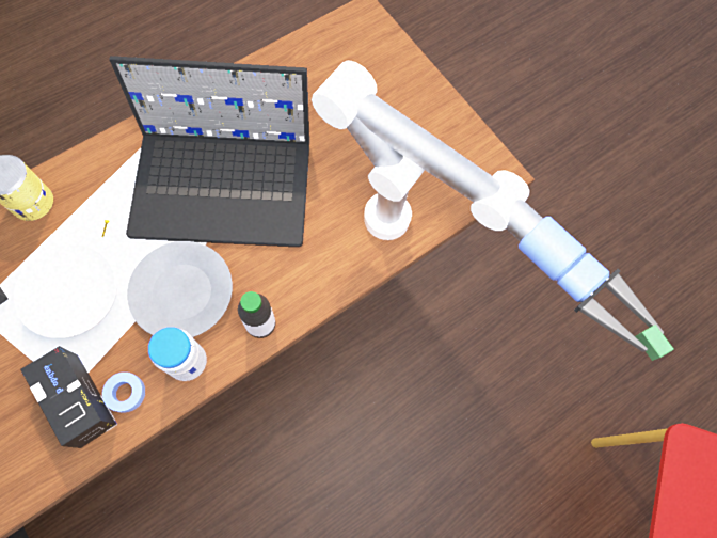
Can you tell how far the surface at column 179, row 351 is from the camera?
86.0 cm.
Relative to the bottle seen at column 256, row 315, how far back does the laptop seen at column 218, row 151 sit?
20.5 cm.
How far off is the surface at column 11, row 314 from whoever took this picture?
98.7 cm.
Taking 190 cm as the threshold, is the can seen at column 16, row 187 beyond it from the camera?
Nope.
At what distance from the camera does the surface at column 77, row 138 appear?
209.9 cm.
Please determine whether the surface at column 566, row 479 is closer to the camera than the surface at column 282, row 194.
Nope.
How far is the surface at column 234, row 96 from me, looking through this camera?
99.6 cm.
